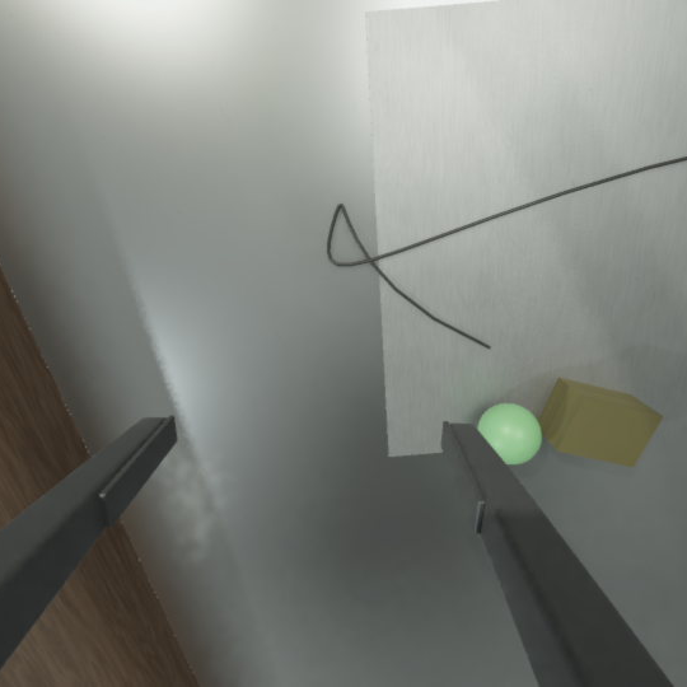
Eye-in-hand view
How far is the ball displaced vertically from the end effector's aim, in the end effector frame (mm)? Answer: down: 133
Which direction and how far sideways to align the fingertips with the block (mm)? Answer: right: 234
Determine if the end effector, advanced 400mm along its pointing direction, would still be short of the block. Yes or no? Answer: No.
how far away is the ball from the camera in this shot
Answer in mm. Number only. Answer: 355
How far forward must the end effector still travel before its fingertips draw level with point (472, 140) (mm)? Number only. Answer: 263
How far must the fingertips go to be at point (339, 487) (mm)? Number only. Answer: 356
